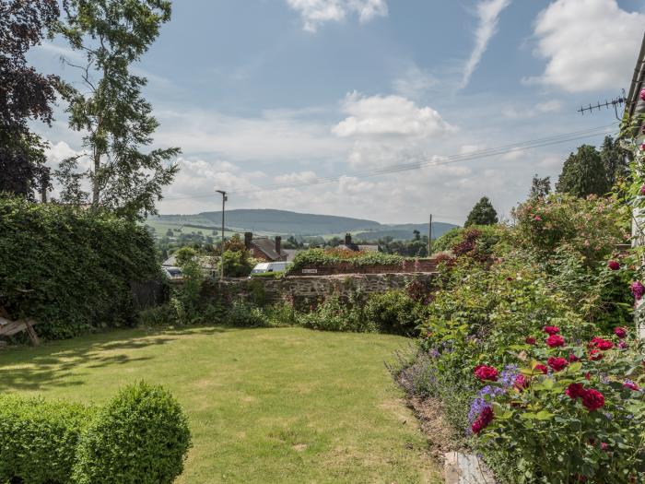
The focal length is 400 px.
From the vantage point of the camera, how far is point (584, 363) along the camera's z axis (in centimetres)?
277

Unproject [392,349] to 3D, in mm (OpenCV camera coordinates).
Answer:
(1540, 2386, 8922)

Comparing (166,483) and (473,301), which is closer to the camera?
(166,483)

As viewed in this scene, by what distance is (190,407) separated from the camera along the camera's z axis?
5391mm

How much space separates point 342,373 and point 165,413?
13.9 ft

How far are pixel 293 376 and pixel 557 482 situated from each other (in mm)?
4919

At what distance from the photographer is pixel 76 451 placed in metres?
3.15

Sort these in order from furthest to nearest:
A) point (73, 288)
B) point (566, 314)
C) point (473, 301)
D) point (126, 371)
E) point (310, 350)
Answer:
point (73, 288) > point (310, 350) > point (126, 371) > point (473, 301) > point (566, 314)

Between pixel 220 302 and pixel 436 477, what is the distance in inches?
423

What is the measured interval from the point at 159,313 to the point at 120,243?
2.48 m

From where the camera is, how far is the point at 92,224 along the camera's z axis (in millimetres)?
11547

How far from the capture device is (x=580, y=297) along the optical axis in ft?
20.6

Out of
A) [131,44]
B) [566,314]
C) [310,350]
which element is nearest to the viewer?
[566,314]

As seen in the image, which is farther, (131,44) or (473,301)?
(131,44)

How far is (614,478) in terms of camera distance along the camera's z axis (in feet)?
7.93

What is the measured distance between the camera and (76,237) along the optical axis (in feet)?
36.5

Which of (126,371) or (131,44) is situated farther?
(131,44)

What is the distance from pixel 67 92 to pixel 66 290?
10.6 meters

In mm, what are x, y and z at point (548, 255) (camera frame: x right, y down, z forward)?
(4543, 278, 8094)

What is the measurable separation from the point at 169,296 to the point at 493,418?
1332 centimetres

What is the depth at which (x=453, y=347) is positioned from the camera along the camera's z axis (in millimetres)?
5270

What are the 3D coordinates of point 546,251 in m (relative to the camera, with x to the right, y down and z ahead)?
(4.65, 0.19, 8.36)

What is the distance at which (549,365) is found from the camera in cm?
251
